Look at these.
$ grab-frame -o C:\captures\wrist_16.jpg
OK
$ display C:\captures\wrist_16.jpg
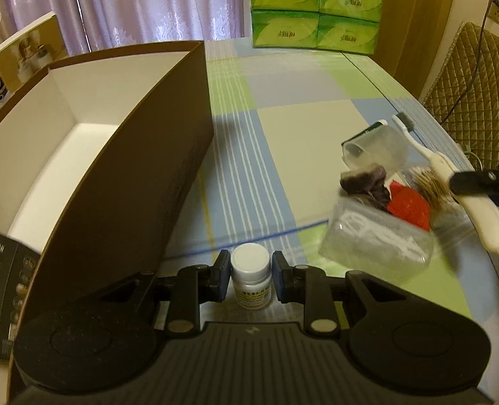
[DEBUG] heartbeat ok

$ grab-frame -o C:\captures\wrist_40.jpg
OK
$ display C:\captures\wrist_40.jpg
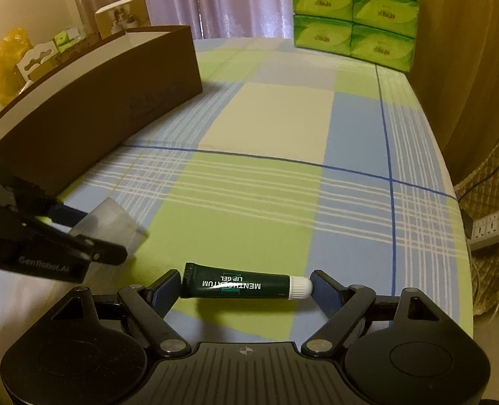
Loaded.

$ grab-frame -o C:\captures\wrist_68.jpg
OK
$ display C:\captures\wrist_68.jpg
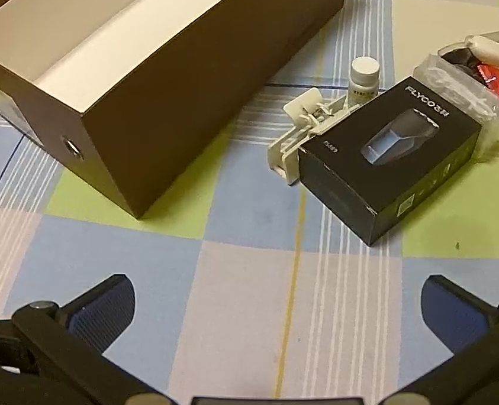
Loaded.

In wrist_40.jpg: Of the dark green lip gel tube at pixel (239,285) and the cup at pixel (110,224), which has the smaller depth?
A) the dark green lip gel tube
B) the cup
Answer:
A) the dark green lip gel tube
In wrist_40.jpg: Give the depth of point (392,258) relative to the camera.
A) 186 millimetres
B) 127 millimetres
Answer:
A) 186 millimetres
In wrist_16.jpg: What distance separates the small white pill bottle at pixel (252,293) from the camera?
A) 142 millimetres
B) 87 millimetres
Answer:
A) 142 millimetres
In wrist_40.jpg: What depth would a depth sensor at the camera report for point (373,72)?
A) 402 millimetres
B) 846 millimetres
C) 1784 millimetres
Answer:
A) 402 millimetres
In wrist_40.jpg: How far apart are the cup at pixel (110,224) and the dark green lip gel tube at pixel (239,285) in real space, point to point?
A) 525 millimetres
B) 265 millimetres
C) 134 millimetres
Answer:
C) 134 millimetres
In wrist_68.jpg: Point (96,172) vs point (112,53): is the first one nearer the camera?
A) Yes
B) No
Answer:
A) Yes
